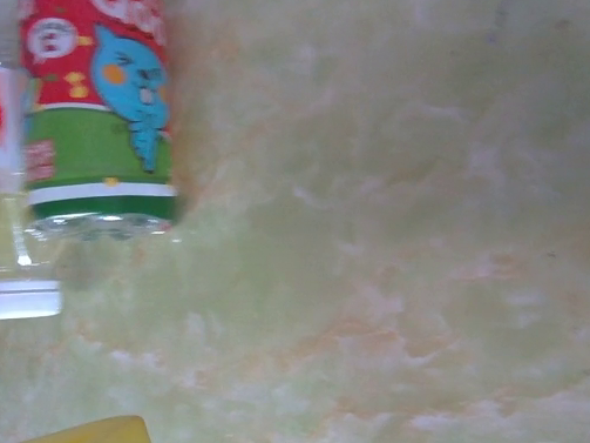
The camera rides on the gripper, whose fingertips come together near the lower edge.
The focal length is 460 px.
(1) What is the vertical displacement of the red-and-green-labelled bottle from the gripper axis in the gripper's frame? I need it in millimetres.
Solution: 51mm up.
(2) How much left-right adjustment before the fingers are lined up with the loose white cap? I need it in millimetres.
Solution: 174mm to the left.
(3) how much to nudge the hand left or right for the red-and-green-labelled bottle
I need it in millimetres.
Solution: 114mm to the left.
